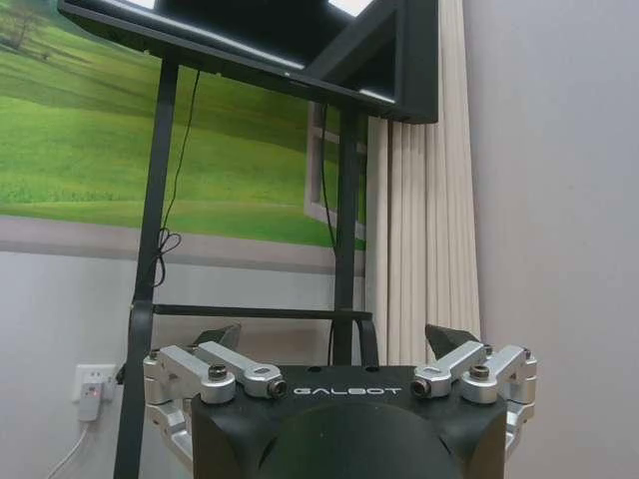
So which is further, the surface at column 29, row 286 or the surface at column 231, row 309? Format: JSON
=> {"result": "surface at column 29, row 286"}
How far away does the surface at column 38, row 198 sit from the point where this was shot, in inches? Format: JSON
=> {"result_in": 36.7}
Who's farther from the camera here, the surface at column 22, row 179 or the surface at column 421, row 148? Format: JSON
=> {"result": "surface at column 421, row 148"}
